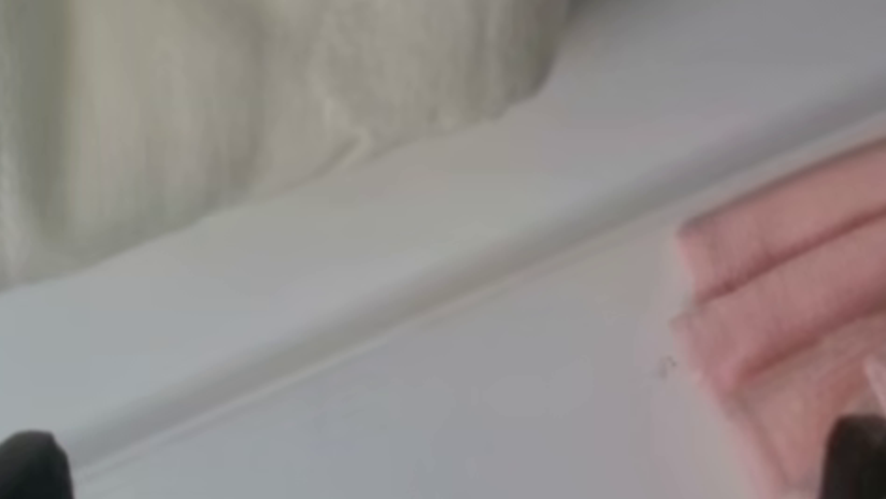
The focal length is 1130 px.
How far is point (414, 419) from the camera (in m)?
0.24
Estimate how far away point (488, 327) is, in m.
0.23
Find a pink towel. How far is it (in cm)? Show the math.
Position in the image: (806, 210)
Edges: (824, 163), (852, 226)
Apparent size = √((852 − 824)² + (226 − 163)²) = 69 px
Actual size ≈ 1.4 cm
Distance = focal length × actual size / apparent size = 1130 × 1.4 / 69 = 22.9 cm
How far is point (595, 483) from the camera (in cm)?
24.1
